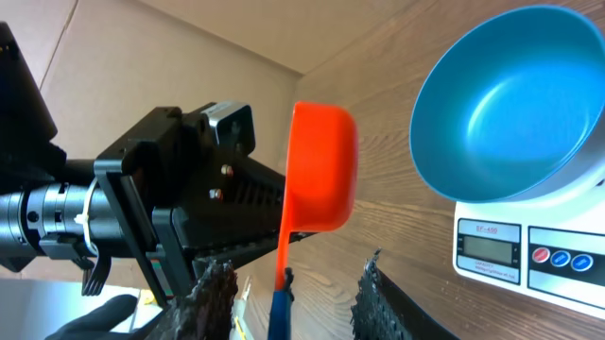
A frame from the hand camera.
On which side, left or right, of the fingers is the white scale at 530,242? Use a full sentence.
Horizontally, the white scale at 530,242 is offset from the gripper to the right.
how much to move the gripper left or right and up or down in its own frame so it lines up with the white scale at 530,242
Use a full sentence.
To line the gripper up with the white scale at 530,242 in its own frame, it should move 207 mm right and 104 mm down.
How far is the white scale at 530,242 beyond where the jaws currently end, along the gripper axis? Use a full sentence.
The approach depth from the fingertips to the white scale at 530,242 is about 152 mm.
